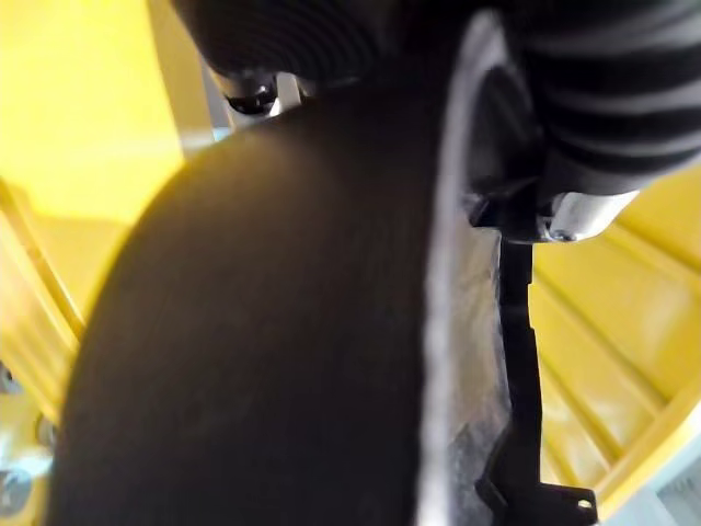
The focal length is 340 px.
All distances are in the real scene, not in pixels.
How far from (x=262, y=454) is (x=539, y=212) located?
7.4cm

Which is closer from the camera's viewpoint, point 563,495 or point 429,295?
point 429,295

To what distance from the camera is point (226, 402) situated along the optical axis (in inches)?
1.91

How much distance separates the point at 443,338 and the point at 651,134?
1.65 inches

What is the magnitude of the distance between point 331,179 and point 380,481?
0.139ft

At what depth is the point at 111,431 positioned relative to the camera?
50 millimetres

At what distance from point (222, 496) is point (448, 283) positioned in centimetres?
4.4

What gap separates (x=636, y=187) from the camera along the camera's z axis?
63 millimetres

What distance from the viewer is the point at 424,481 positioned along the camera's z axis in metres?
0.04

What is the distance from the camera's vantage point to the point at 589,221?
0.250ft

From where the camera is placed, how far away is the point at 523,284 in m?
0.14

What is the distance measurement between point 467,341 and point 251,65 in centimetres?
8.8

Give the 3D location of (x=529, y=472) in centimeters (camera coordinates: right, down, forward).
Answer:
(5.2, 5.7, 10.3)

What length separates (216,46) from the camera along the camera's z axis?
0.07 m

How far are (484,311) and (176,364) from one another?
0.09m

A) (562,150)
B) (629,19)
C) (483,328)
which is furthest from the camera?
(483,328)

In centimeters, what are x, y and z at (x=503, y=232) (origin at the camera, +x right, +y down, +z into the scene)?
(3.7, -1.3, 8.6)

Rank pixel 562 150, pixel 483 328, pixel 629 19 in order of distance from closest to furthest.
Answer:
pixel 629 19, pixel 562 150, pixel 483 328

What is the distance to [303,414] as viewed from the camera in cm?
4.6

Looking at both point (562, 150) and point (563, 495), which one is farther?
point (563, 495)

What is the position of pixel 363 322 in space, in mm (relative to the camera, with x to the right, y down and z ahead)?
(1, 6, 50)

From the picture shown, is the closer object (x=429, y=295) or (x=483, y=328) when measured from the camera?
(x=429, y=295)

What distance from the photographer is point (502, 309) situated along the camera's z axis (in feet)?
0.45
